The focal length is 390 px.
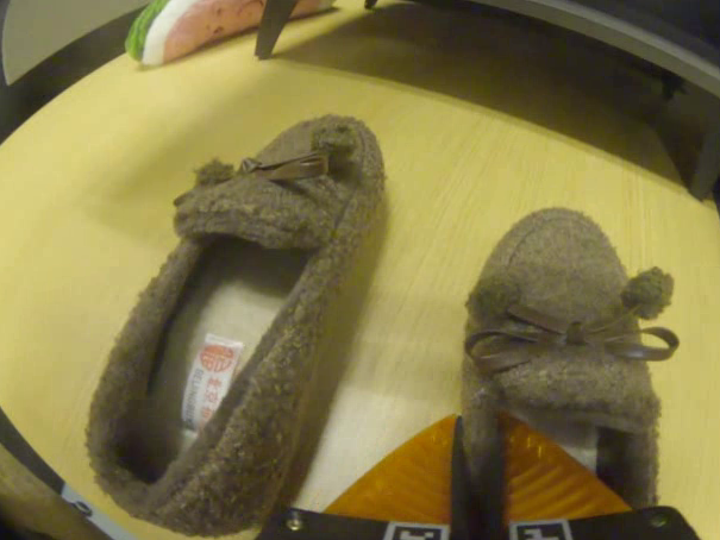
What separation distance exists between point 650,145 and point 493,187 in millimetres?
193

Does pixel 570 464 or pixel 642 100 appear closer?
pixel 570 464

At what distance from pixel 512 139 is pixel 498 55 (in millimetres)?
184

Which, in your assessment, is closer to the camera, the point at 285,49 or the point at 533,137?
the point at 533,137

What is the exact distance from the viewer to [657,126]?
27.5 cm

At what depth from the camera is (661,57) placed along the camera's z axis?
14.7 cm

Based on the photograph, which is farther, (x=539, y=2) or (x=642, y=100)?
(x=642, y=100)

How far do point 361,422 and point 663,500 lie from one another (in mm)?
152

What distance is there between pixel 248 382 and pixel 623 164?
301 millimetres

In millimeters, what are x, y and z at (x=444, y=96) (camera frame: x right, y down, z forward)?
(60, -160, 277)

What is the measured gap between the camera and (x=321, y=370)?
0.520ft

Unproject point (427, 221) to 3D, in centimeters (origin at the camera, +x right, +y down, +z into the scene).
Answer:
(3.6, -3.0, 20.2)

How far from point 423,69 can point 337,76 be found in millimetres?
80

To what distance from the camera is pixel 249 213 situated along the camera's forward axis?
13.3 centimetres

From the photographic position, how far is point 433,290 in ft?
0.587

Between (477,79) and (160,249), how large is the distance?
300 mm

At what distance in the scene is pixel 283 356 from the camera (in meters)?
0.121

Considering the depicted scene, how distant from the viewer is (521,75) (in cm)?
31.0

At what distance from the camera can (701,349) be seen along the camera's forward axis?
0.149m

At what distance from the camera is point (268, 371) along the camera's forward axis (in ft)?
0.381

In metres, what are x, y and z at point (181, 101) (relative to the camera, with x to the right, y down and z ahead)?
(-0.169, -0.158, 0.281)

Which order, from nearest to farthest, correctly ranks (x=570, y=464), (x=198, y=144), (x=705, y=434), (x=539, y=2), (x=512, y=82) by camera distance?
(x=570, y=464) → (x=705, y=434) → (x=539, y=2) → (x=198, y=144) → (x=512, y=82)

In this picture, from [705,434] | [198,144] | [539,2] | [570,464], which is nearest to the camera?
[570,464]
